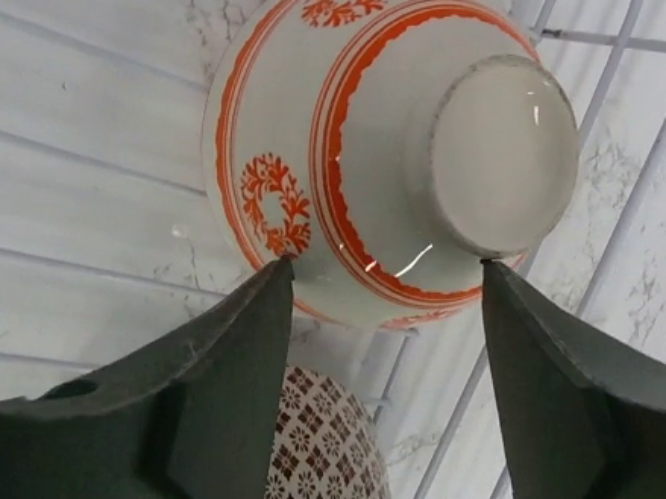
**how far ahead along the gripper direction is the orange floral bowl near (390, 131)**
Around 1.2 cm to go.

